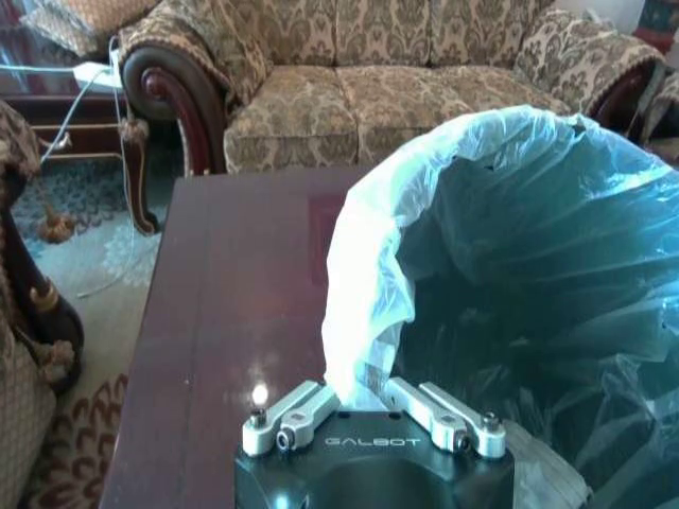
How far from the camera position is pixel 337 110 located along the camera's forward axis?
141.2 cm

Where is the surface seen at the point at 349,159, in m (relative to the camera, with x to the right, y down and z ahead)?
(0.018, -0.296, 1.396)

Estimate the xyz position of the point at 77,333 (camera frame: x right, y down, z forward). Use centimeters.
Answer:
(-87.7, 18.8, 111.9)

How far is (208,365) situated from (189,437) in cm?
10.0

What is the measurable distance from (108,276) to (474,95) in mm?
1711

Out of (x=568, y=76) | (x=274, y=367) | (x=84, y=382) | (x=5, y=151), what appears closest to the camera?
(x=274, y=367)

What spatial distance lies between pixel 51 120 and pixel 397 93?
1.35 metres

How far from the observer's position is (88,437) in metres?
1.02

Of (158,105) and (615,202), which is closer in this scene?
(615,202)

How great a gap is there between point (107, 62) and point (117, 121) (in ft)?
0.84

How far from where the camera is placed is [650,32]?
2270 millimetres

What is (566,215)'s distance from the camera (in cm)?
27.1

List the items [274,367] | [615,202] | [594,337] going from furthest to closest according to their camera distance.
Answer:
[274,367] → [594,337] → [615,202]

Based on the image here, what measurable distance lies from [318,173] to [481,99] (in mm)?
965

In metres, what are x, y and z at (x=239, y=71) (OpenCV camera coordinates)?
(-0.416, -0.547, 1.351)

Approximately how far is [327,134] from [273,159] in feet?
0.73

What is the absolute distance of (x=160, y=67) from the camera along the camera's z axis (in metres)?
1.18

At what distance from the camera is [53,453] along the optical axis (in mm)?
989

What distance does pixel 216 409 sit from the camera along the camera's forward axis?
1.744 ft

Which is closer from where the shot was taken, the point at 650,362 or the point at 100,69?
the point at 650,362

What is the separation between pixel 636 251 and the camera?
25.4cm

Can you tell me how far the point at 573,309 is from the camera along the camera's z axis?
29.2cm

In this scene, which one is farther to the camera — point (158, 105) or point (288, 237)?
point (158, 105)
